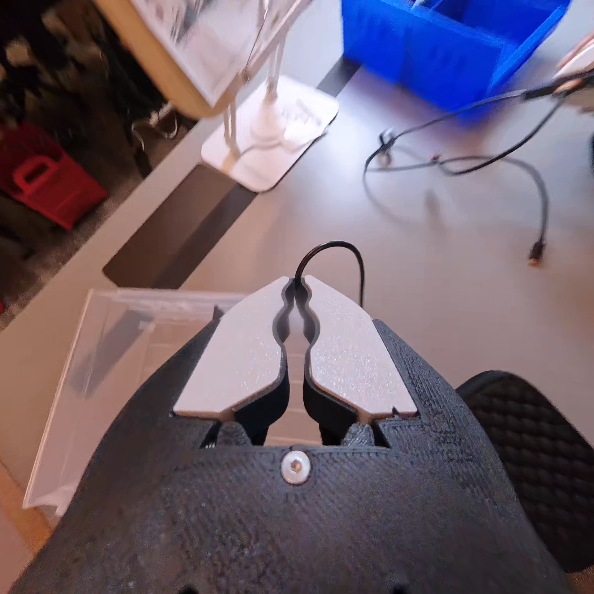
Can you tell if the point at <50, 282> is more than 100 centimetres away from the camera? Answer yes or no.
No.
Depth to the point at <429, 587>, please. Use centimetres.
Close to 3.7 centimetres.
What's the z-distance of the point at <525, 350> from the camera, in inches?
Its depth is about 12.4 inches.
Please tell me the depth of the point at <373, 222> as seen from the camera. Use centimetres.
About 38.4 centimetres from the camera.
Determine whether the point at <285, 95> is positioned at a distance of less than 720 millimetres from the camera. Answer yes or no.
Yes.
